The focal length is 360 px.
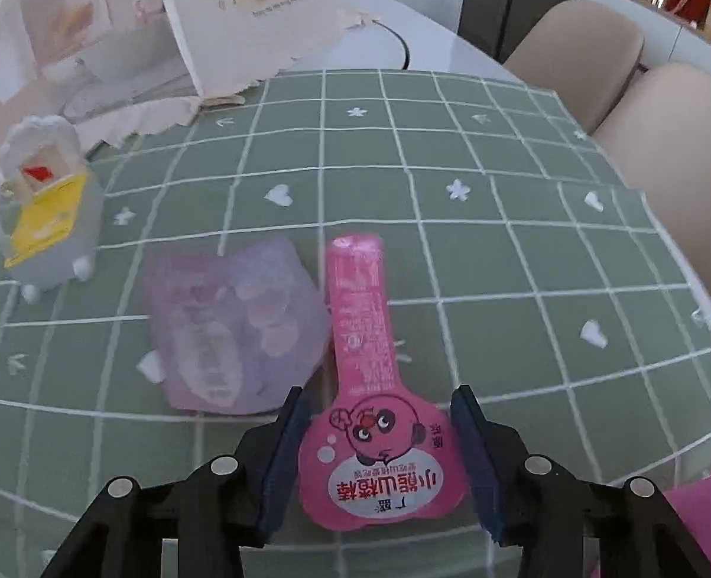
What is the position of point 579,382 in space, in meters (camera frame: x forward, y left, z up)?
(0.132, -0.096, -0.039)

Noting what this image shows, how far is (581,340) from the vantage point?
0.144 metres

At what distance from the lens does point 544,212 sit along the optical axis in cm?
19.3

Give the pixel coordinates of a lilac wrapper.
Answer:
(237,322)

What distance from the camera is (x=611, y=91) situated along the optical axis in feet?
1.832

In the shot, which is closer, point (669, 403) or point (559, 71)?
point (669, 403)

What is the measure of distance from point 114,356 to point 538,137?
31.3 centimetres

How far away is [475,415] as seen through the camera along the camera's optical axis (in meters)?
0.094

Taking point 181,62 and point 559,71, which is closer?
point 181,62

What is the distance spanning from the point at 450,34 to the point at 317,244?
18.05 inches

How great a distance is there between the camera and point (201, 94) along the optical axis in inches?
10.18

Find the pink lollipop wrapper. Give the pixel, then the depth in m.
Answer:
[373, 399], 0.112 m

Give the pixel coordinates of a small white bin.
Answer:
[48, 216]

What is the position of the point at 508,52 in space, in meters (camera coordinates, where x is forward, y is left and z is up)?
(1.217, -0.625, 1.015)

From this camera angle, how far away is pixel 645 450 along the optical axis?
0.110 meters

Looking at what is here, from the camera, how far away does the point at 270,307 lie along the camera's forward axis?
0.500 ft

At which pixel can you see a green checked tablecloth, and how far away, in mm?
(497,239), 179 mm

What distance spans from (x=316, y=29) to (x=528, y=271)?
1.329 ft

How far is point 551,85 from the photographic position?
0.736 meters

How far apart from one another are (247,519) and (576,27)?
1.070 metres

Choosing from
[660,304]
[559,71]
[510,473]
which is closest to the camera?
[510,473]
